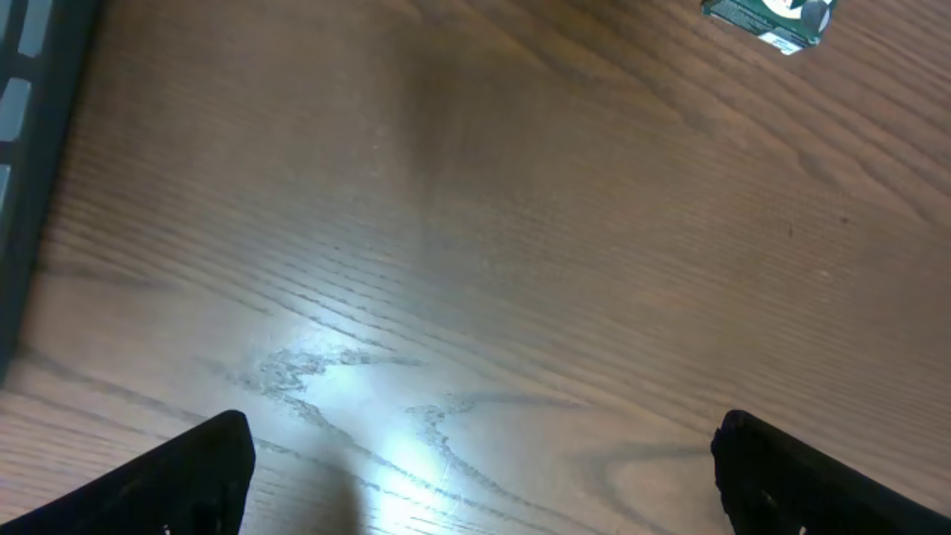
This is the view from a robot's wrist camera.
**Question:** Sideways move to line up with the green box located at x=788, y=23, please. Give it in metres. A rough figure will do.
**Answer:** 0.17m to the right

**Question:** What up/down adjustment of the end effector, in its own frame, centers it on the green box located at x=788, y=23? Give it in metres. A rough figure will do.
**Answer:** 0.08m up

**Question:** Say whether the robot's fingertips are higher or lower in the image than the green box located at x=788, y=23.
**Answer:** lower

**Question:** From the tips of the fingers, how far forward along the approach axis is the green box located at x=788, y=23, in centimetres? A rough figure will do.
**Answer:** 22cm

